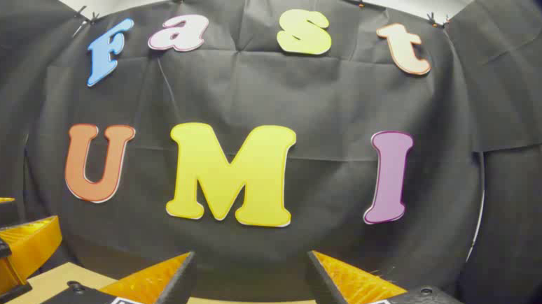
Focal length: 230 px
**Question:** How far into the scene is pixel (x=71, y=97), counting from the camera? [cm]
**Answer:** Around 61.2 cm.

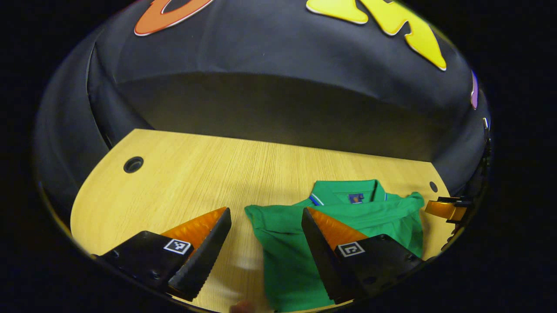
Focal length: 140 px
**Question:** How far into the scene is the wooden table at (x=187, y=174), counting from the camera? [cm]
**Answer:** Around 25.0 cm.

